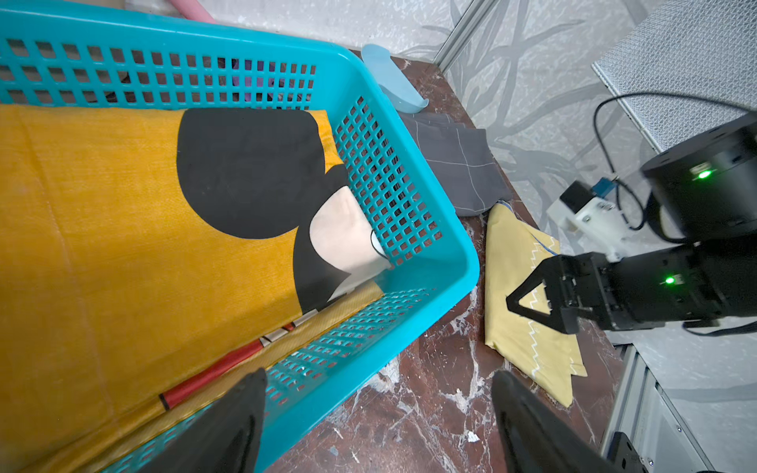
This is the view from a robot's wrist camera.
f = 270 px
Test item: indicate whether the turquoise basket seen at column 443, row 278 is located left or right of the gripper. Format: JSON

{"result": "right"}

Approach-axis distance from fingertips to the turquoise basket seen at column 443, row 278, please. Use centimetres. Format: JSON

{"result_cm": 13.2}

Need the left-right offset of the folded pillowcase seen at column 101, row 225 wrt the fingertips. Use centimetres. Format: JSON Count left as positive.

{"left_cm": 18.8}

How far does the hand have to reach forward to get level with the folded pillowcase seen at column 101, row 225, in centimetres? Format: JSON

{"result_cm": 10.1}

